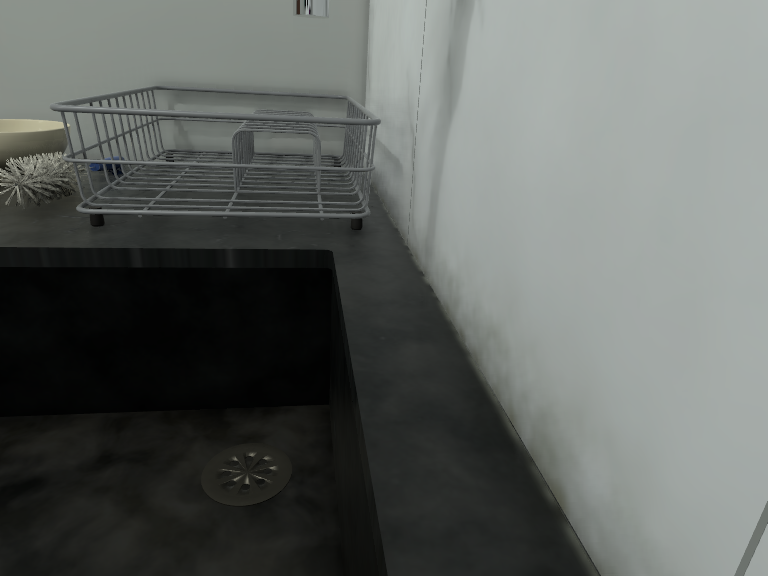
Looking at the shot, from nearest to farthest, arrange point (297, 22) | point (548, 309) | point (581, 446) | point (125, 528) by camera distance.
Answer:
point (581, 446)
point (548, 309)
point (125, 528)
point (297, 22)

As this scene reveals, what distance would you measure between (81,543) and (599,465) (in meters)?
0.41

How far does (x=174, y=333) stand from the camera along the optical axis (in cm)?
55.0

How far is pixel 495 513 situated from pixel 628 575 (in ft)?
0.19

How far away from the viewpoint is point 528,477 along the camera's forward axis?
0.25m

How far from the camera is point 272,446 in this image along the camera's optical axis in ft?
1.77

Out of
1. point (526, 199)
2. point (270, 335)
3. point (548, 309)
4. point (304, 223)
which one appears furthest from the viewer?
point (304, 223)

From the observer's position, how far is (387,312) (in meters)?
0.41

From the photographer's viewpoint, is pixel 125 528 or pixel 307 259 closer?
pixel 125 528

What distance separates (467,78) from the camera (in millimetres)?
363

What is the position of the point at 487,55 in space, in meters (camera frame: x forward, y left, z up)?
(0.324, -0.064, 0.143)

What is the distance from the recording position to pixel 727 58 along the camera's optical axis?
0.14 m

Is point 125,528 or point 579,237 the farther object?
point 125,528

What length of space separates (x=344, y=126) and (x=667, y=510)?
84.8cm

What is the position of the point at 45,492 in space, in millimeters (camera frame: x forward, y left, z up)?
(468, 301, -182)

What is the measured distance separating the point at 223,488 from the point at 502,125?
1.296ft

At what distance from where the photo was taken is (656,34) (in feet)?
0.56

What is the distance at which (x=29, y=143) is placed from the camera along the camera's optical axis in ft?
2.32

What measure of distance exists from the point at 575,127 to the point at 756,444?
0.14 m

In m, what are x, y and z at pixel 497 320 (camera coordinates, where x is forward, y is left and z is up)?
(0.309, -0.067, -0.019)

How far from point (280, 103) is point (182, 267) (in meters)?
0.49

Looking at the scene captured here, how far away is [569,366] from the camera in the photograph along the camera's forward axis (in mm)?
227

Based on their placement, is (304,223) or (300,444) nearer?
(300,444)
